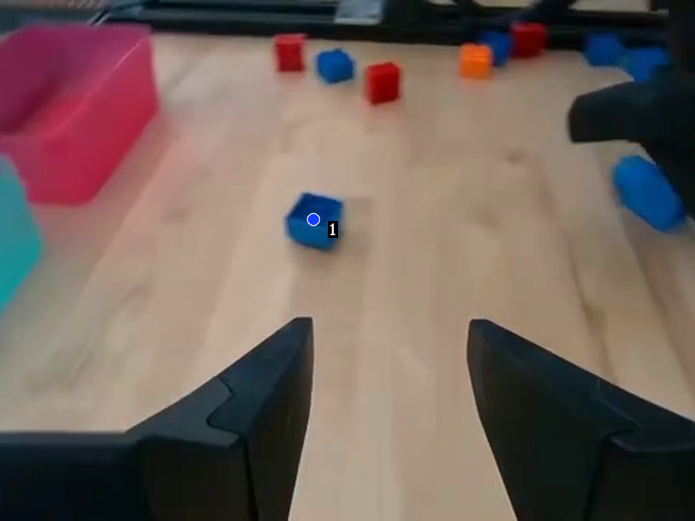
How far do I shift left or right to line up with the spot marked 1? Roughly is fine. Left: 4 cm
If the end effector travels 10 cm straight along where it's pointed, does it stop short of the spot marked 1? Yep
